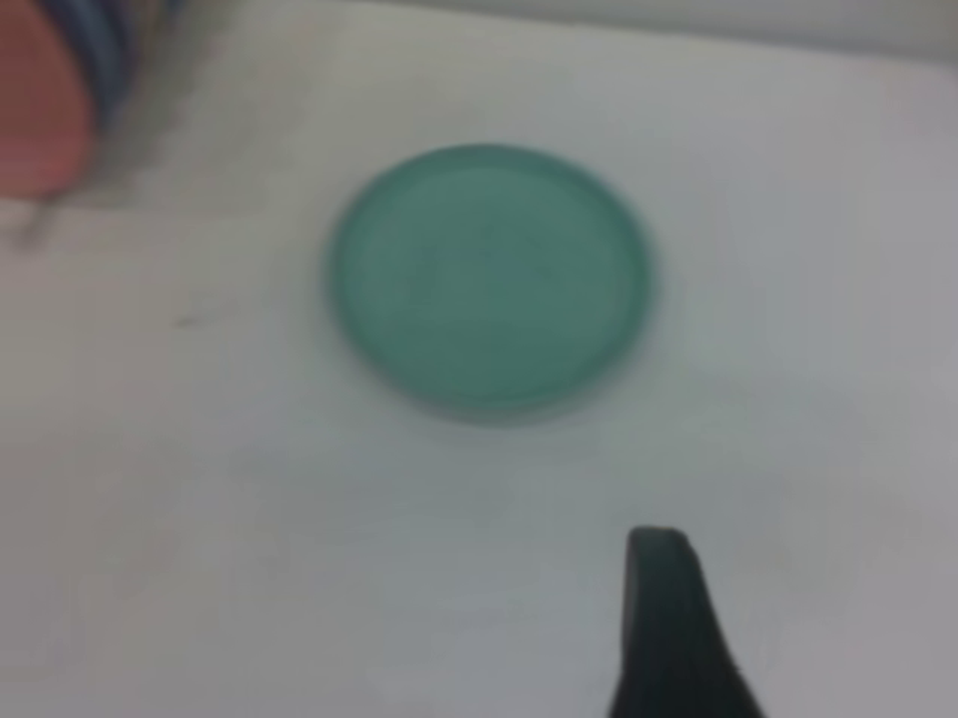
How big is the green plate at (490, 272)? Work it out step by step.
True span ≈ 19.9 cm
Edge pixels: (330, 278), (650, 278)
Span in the image = 650 - 330 = 320 px
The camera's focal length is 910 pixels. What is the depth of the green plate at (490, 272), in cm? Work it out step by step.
Depth = focal length × true span / span in the image = 910 × 19.9 / 320 = 56.6 cm
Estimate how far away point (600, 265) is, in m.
0.573
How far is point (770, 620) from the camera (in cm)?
45.4
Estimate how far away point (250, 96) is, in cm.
67.7
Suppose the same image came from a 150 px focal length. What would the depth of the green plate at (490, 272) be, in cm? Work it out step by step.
Depth = focal length × true span / span in the image = 150 × 19.9 / 320 = 9.3 cm
